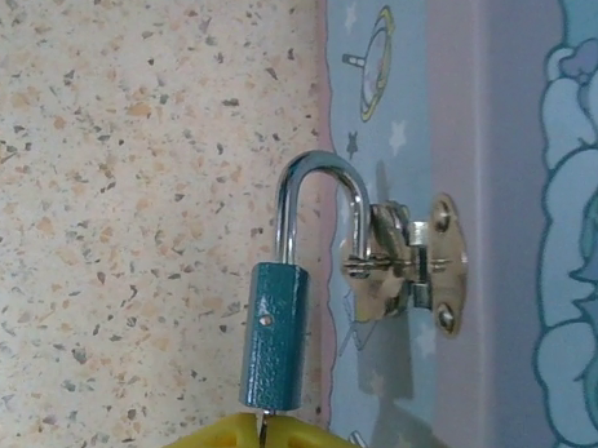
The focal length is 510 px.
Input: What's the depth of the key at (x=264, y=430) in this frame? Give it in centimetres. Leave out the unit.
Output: 8.1
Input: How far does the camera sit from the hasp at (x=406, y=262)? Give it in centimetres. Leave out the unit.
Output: 9.0
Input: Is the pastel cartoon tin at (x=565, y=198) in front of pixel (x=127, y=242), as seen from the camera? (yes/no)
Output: Yes
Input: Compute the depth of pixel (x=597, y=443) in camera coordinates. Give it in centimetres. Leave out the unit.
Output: 7.5
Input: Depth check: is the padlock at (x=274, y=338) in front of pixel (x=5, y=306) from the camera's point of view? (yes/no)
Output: Yes
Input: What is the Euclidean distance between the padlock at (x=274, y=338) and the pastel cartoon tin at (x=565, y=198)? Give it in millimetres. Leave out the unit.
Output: 48
